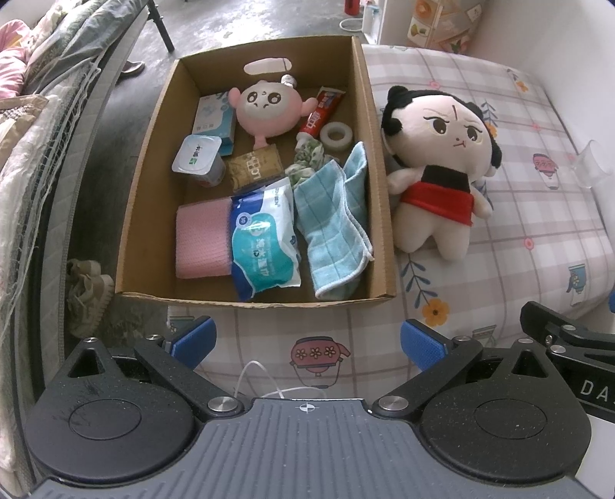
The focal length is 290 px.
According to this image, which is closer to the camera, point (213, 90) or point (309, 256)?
point (309, 256)

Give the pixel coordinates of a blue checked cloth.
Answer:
(334, 223)

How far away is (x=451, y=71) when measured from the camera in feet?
1.372

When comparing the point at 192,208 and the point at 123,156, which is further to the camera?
the point at 123,156

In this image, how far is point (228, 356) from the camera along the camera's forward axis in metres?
0.341

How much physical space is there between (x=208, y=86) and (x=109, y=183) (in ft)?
2.420

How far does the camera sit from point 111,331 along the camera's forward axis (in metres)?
0.735

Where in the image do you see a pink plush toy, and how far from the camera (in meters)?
[265, 109], 0.347 meters

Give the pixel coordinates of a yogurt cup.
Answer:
(198, 157)

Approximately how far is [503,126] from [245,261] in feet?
1.584

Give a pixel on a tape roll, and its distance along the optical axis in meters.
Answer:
(337, 134), 0.393 meters

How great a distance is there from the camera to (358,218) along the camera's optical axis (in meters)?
0.299

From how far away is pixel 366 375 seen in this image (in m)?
0.322

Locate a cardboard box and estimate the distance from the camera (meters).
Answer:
(379, 184), 0.259 meters

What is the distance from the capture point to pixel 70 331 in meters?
0.682

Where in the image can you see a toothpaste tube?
(321, 113)

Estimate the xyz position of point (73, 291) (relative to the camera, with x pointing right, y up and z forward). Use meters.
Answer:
(-0.701, -0.114, 0.644)

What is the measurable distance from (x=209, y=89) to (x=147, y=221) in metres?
0.263

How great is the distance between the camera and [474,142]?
0.893 ft

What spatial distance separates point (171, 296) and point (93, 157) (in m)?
1.015

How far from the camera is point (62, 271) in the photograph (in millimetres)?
521

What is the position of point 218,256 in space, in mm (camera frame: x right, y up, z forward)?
(-107, -3, 334)

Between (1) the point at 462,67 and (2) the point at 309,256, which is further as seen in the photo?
(1) the point at 462,67
